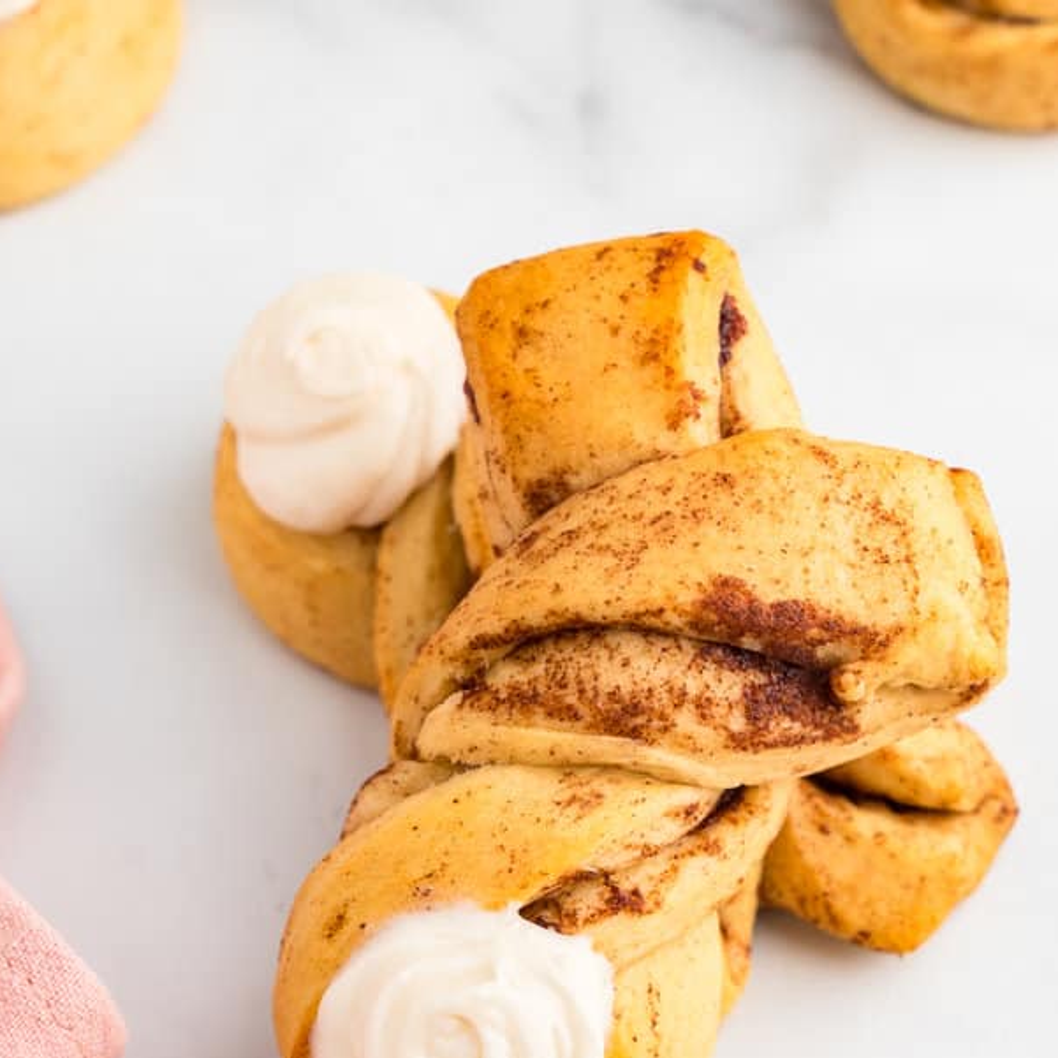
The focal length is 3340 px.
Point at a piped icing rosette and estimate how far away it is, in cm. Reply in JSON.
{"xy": [344, 400], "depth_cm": 44.2}
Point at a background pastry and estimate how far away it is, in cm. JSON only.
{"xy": [573, 433], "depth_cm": 40.8}
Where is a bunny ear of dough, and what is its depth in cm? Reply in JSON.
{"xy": [722, 617], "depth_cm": 38.9}
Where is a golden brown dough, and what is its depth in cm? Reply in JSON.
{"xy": [646, 666], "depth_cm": 39.2}
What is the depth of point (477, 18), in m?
0.55
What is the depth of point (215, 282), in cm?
51.9
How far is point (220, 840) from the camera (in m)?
0.46
